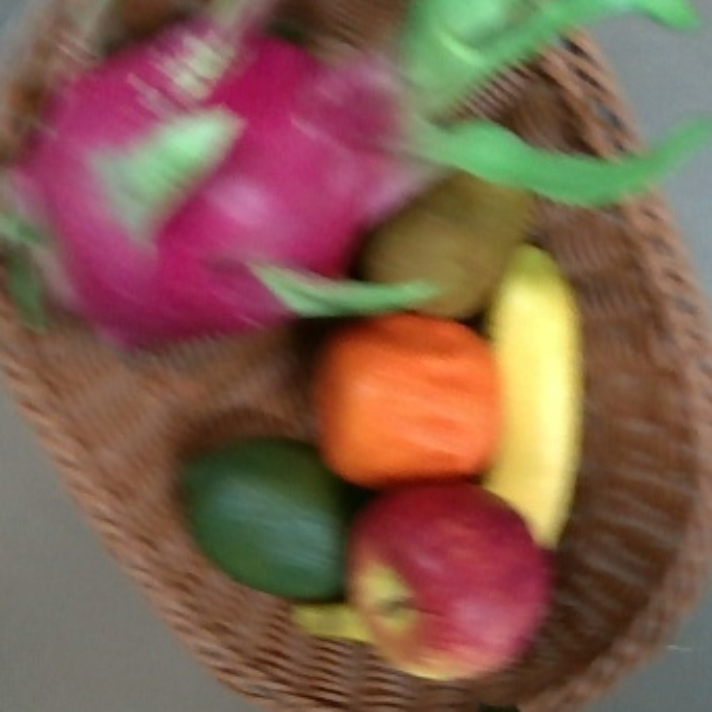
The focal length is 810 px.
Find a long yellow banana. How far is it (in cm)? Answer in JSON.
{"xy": [536, 309], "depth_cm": 29.8}
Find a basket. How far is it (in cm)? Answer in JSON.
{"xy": [113, 415], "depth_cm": 33.4}
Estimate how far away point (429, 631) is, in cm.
27.1
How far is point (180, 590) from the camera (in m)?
0.342
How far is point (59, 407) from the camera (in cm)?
32.1
